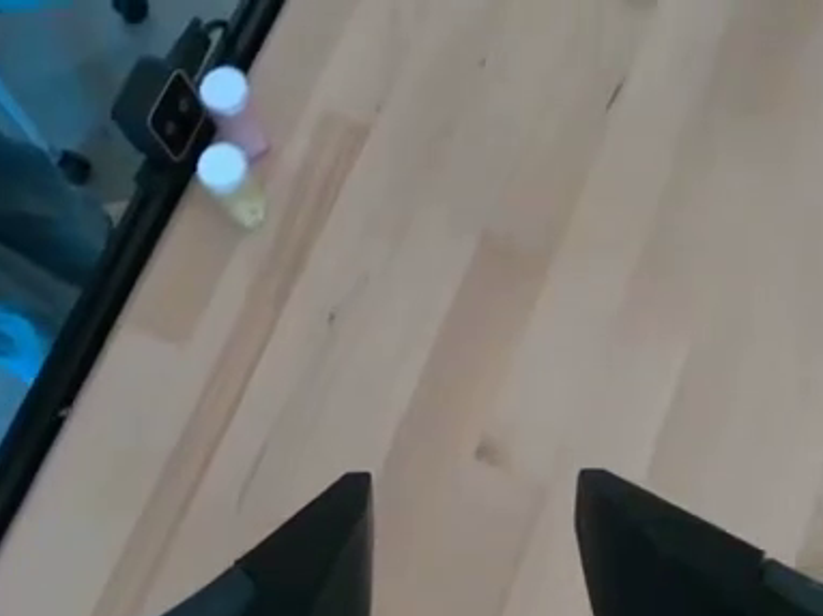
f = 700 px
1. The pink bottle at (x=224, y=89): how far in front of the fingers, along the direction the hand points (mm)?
330 millimeters.
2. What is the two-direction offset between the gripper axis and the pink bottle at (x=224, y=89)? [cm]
Left: 12.0 centimeters; up: 7.1 centimeters.
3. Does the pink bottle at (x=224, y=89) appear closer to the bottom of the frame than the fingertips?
No.
